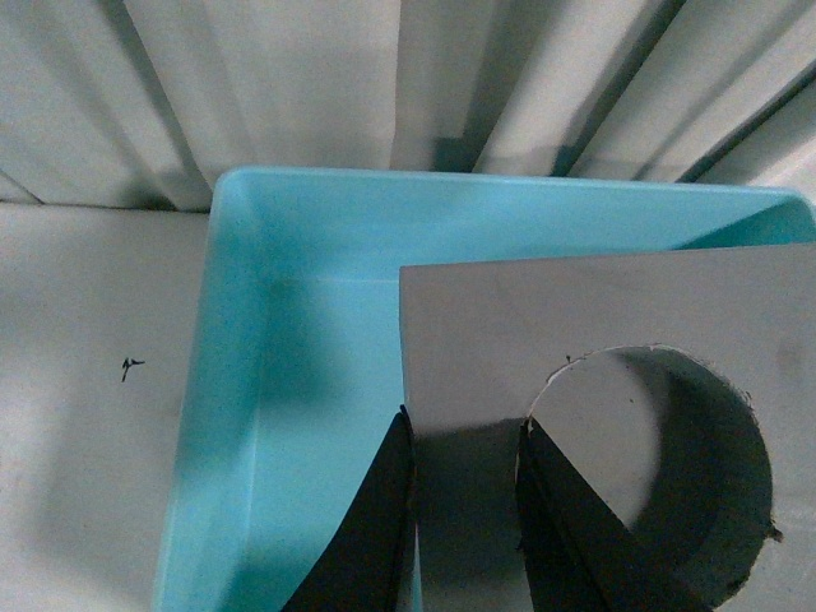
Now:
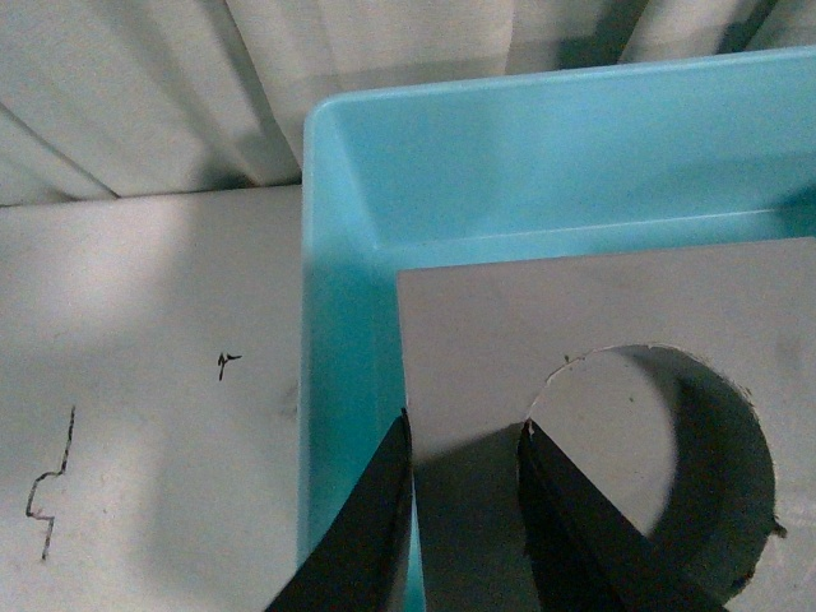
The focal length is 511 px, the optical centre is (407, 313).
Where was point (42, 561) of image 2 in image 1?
out of view
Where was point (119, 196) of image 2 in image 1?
[43, 203]
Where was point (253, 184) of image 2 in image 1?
[173, 208]
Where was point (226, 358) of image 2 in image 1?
[130, 363]
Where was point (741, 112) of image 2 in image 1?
[562, 214]
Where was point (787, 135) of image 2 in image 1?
[598, 234]
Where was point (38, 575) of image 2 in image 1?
out of view
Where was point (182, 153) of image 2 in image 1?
[109, 176]
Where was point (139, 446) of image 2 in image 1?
[39, 435]
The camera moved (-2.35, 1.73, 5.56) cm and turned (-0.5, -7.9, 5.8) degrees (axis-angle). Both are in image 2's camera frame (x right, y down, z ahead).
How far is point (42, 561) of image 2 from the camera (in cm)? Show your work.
In image 1: out of view, so can't triangulate
Estimated depth ≈ 23.5 cm
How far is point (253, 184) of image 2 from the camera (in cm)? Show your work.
In image 1: (173, 208)
Lens distortion: small
Corrected for the turn = (173, 208) rotated by (0.5, 7.9, -5.8) degrees = (244, 228)
Shift in y = 228 - 184 = 44 px
Pixels from centre = 228 - 313 = -85 px
Depth = (focal length × move down - pixels from centre × move ahead) / shift = (511 × 1.73 - (-85) × 5.56) / 44 = (884.03 - (-472.6)) / 44 = 1356.63 / 44 = 30.8 cm
